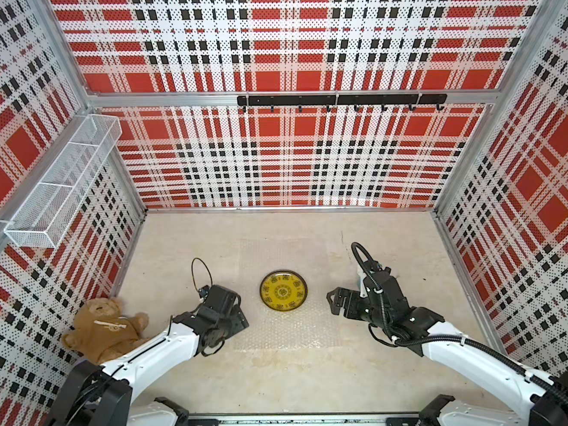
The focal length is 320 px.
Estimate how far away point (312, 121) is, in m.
0.997
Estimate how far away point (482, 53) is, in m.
0.840
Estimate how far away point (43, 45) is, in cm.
77.2
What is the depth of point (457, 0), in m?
0.752
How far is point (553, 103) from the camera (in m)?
0.770
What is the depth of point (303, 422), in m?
0.783
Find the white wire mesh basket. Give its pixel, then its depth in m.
(38, 222), 0.691 m
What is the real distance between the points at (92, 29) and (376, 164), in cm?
92.8
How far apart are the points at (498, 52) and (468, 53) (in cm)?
7.9
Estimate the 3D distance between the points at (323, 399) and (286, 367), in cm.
12.2
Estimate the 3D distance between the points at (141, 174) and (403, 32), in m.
0.937
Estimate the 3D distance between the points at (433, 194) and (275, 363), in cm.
88.2
